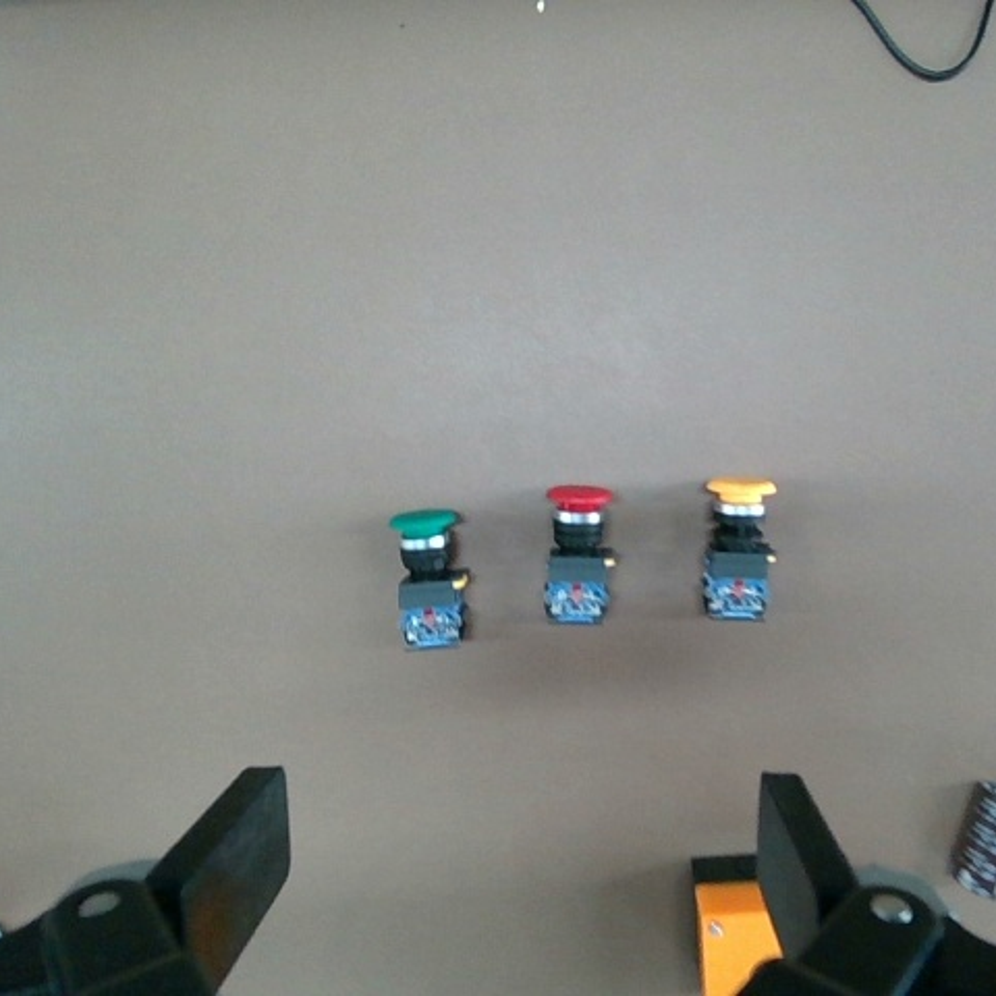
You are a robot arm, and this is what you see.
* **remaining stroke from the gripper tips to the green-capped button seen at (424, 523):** 0.30 metres
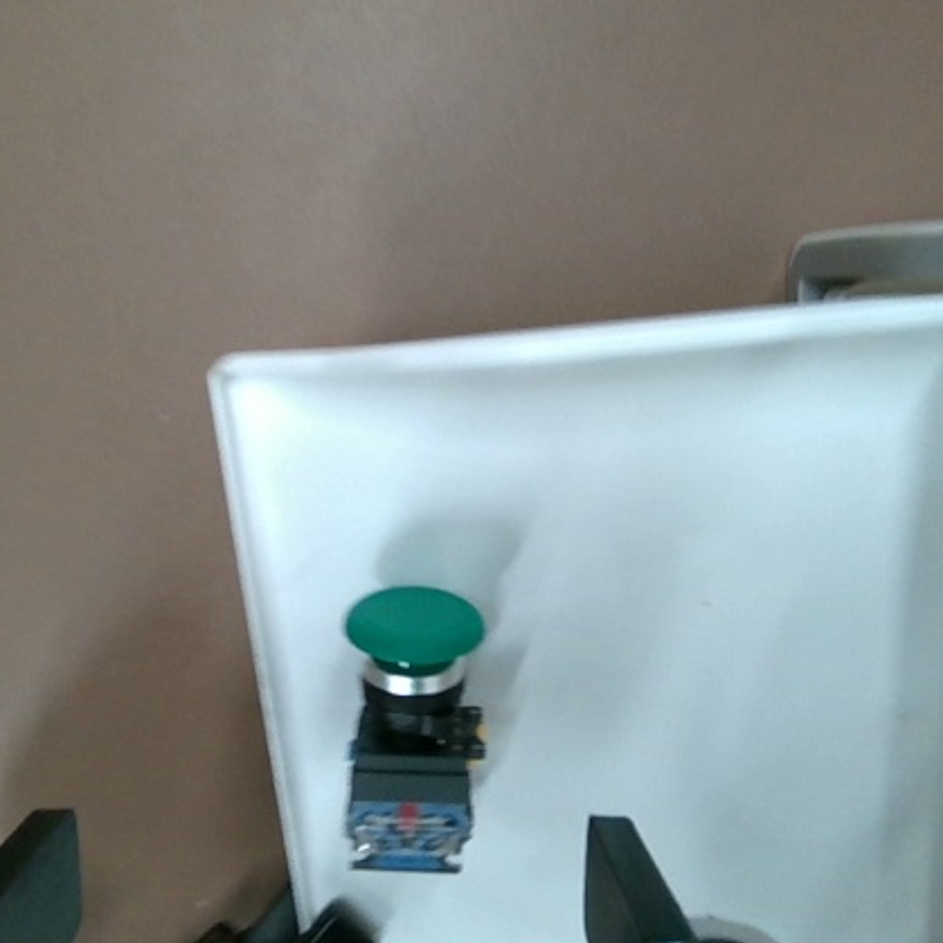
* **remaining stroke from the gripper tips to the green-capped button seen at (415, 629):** 0.07 metres
